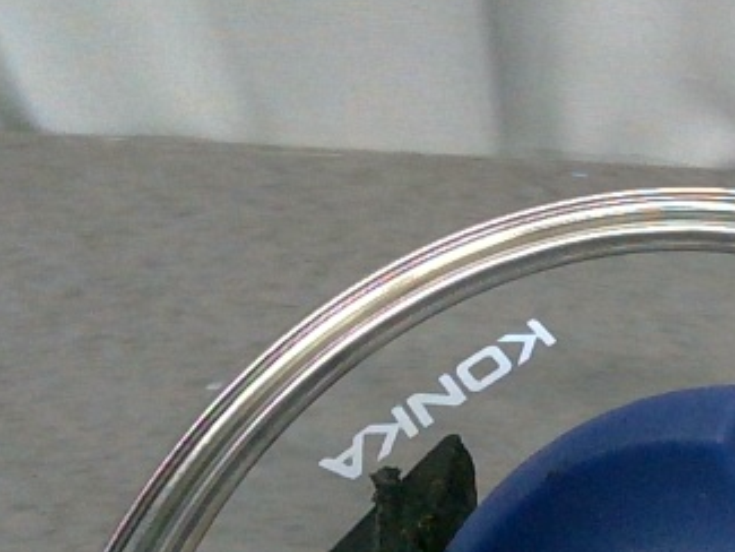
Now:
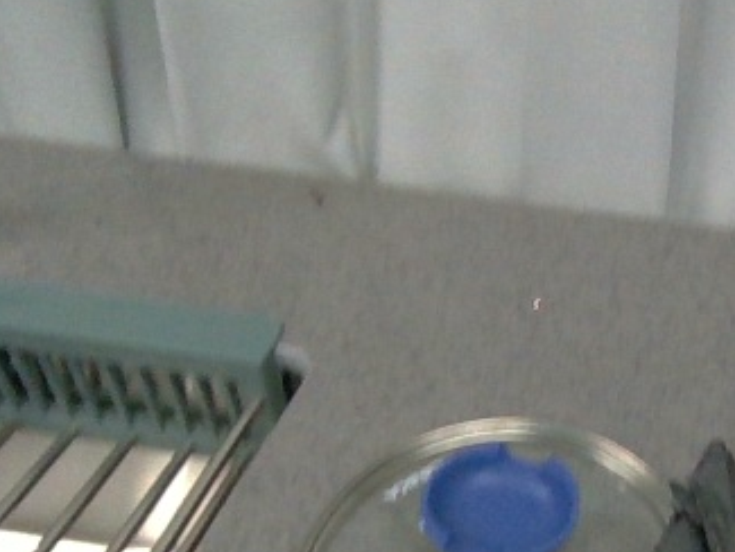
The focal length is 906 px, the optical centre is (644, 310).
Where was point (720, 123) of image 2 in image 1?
[566, 5]
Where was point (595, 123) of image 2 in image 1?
[351, 23]
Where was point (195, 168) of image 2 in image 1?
out of view
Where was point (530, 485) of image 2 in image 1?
out of view
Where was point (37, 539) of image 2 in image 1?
out of view
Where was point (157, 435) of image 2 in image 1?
out of view
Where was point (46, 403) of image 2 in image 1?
out of view
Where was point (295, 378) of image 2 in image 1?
out of view
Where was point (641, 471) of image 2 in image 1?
out of view
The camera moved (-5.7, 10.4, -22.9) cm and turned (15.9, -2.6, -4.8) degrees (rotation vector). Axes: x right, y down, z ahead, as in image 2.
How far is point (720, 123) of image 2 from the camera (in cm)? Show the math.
Same point in image 1: (566, 5)
Lens distortion: small
Without the rotation = (566, 5) rotated by (-15.9, 2.6, 4.8) degrees = (625, 264)
Shift in y = 264 − 123 = 141 px
Pixels from centre = 264 − 310 = -46 px
Depth = (focal length × move down − pixels from centre × move ahead) ÷ shift = (906 × 10.4 − (-46) × (-22.9)) ÷ 141 = (9422.4 − 1053.4) ÷ 141 = 8369 ÷ 141 = 59.4 cm
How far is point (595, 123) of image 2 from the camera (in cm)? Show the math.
Same point in image 1: (351, 23)
Lens distortion: small
Without the rotation = (351, 23) rotated by (-15.9, 2.6, 4.8) degrees = (422, 265)
Shift in x = 422 − 595 = -173 px
Pixels from centre = 422 − 644 = -222 px
Depth = (focal length × move right − pixels from centre × move ahead) ÷ shift = (906 × (-5.7) − (-222) × (-22.9)) ÷ (-173) = (-5164.2 − 5083.8) ÷ (-173) = -10248 ÷ (-173) = 59.2 cm
